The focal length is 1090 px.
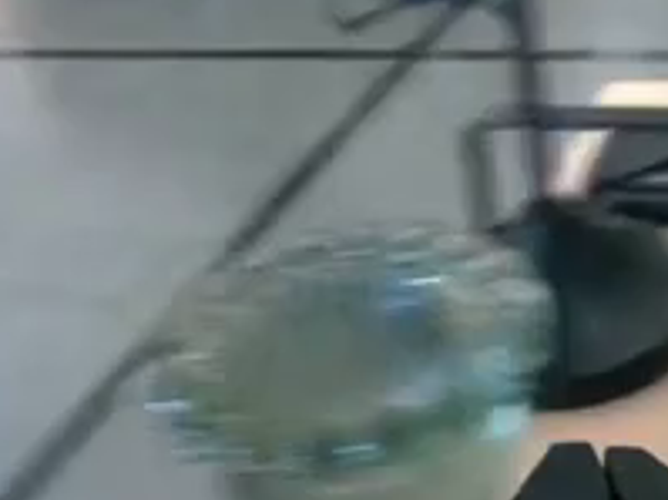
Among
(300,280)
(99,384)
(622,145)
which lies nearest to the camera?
(300,280)

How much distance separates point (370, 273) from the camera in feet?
0.389

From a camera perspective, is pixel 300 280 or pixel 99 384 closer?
pixel 300 280

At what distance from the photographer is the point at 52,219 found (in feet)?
8.541

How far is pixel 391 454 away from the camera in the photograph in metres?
0.114

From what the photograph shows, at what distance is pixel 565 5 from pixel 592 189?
9.065ft

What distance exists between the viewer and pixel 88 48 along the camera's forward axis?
3.534 meters

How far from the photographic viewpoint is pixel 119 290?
2283mm

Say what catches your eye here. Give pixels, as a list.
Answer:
- glass holder [360,401]

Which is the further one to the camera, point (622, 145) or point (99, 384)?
point (99, 384)

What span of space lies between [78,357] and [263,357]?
2.043 metres

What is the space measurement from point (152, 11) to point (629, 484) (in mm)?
3769

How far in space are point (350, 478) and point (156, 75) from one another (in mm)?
3218

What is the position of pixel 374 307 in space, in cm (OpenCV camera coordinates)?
(0.5, 0.6, 11.7)

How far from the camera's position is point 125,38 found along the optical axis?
353.9 centimetres

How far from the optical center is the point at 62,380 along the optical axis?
204.8cm

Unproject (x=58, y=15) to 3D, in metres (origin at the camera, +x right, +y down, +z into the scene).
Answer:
(-0.897, -0.780, 3.846)

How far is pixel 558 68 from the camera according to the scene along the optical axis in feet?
9.198
